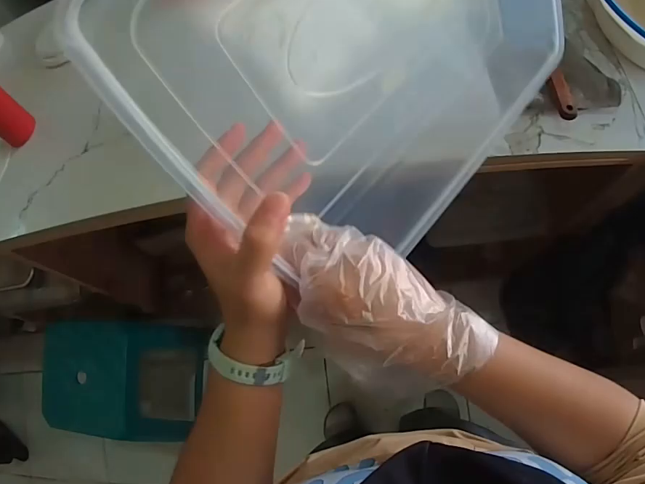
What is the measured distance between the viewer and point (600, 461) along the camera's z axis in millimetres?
250

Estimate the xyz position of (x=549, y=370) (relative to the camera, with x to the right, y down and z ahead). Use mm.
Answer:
(153, 86, 267)

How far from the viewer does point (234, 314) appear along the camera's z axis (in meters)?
0.28

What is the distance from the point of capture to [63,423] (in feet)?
2.83

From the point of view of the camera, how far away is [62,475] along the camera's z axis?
1215 millimetres

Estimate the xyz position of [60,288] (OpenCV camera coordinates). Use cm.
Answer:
(-55.6, 8.4, 82.6)

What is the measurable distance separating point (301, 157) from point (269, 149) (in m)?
0.03

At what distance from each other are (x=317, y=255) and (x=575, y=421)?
20.9cm

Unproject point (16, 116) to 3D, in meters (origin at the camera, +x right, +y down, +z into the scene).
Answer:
(-0.493, -0.210, 0.575)

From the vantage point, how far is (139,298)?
1.04 m

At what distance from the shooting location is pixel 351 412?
3.897 feet

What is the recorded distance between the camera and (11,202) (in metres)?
0.62

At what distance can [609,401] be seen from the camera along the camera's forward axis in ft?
0.83

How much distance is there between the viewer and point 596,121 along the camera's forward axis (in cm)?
53.9
